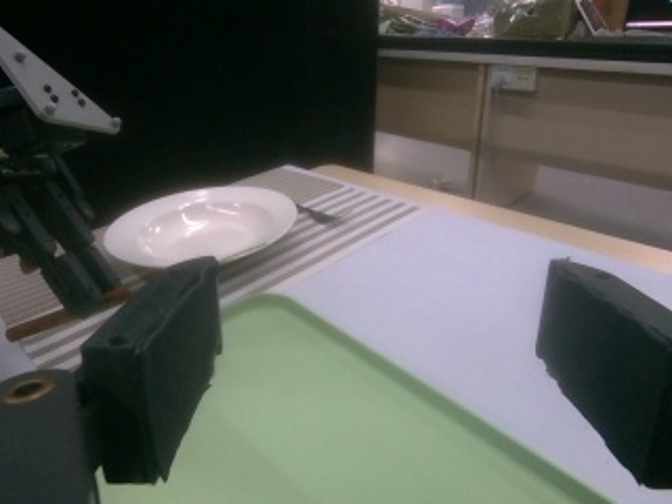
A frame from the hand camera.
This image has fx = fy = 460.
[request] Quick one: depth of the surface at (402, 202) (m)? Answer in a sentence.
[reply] From the lens, the surface at (402, 202) is about 0.622m away.
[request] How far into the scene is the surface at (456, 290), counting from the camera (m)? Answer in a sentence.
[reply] The surface at (456, 290) has a depth from the camera of 0.434m.
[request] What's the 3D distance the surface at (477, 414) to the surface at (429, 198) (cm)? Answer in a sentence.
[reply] The 3D distance between the surface at (477, 414) and the surface at (429, 198) comes to 41.1cm.
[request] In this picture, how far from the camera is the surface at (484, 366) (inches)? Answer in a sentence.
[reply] The surface at (484, 366) is at a depth of 13.6in.
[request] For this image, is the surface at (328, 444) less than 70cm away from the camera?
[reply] Yes
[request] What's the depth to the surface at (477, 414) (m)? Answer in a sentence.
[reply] Along the camera's viewing axis, the surface at (477, 414) is 0.296m out.
